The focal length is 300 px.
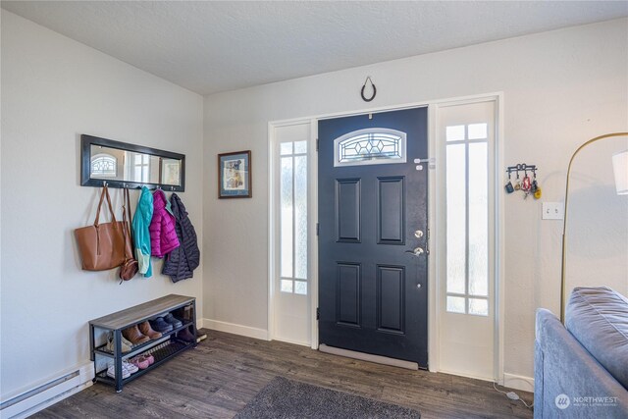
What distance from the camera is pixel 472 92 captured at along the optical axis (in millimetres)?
2295

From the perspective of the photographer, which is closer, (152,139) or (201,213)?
(152,139)

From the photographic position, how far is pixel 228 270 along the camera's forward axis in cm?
319

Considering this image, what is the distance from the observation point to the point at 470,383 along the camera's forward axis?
2.23m

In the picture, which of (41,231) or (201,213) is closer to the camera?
(41,231)

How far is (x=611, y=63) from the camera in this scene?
6.51ft

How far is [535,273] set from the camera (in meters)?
2.14

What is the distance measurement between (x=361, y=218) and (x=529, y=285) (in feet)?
4.36

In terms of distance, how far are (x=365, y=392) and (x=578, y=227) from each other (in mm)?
1886

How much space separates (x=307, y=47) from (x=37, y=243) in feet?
7.82

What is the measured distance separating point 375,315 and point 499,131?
5.78ft

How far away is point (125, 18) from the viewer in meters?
1.96

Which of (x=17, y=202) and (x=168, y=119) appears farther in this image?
(x=168, y=119)

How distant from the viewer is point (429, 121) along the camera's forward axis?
2.42 m

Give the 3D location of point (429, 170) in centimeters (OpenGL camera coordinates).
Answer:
(94, 32, -242)

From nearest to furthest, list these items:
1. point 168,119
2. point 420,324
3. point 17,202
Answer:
point 17,202 < point 420,324 < point 168,119

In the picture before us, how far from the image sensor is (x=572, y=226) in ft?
6.76

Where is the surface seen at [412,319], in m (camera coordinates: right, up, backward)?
(0.82, -0.91, -2.44)

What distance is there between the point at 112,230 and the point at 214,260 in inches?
43.6

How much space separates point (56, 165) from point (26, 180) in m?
0.21

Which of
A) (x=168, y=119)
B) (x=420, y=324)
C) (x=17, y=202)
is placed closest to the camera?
(x=17, y=202)

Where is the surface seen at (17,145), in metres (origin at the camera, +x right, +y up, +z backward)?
(-1.92, 0.41, -1.91)

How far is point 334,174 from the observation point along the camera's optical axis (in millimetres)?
2721
